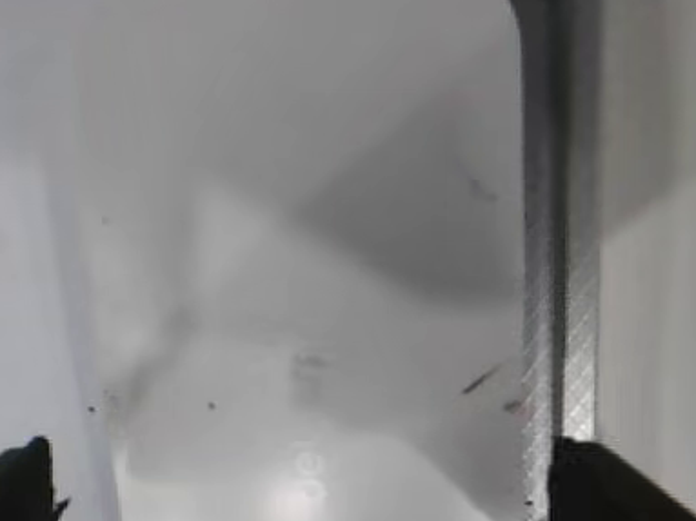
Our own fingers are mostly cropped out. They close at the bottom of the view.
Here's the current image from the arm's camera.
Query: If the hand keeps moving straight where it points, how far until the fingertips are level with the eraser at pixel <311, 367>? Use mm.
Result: Something like 22 millimetres.
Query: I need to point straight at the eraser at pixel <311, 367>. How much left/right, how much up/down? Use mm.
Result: Move 3 millimetres to the right and 9 millimetres up to align with the eraser at pixel <311, 367>.
